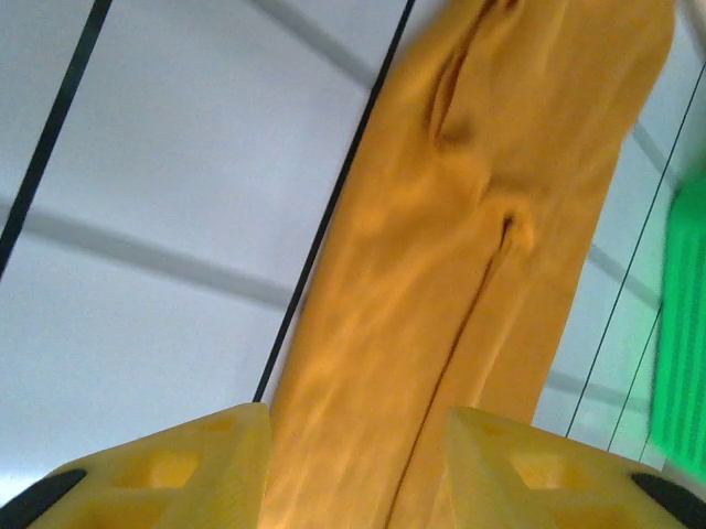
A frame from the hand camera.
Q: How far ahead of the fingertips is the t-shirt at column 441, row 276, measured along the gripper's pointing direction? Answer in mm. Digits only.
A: 137
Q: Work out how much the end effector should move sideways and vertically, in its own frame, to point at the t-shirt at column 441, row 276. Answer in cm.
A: right: 4.6 and down: 3.5
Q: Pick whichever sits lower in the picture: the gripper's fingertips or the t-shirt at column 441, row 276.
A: the gripper's fingertips
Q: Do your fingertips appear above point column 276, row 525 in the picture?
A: yes
